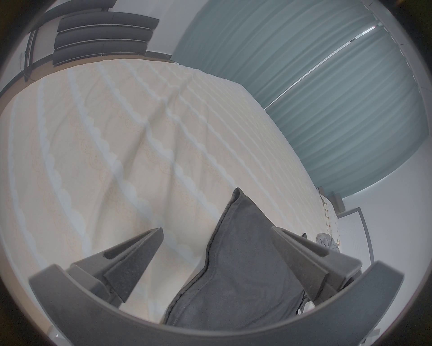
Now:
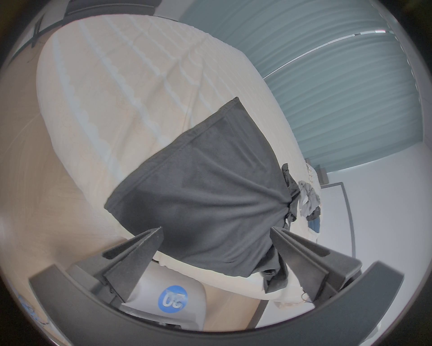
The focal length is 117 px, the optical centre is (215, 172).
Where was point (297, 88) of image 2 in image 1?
[303, 114]
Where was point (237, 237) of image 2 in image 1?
out of view
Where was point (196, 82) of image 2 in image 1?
[157, 212]
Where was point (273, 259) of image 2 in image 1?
out of view
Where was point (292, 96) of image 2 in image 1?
[299, 124]
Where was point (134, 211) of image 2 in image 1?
out of view
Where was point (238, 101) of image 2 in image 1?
[240, 196]
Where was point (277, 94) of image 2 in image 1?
[282, 123]
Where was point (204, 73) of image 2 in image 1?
[176, 169]
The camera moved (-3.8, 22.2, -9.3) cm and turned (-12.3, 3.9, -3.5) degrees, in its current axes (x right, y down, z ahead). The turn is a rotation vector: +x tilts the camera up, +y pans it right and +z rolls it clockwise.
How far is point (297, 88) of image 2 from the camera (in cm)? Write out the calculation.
In image 1: (303, 114)
Lens distortion: too large to triangulate
Estimated depth ≈ 102.6 cm
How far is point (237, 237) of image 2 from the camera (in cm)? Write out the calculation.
In image 1: out of view, so can't triangulate
Estimated depth ≈ 19.7 cm
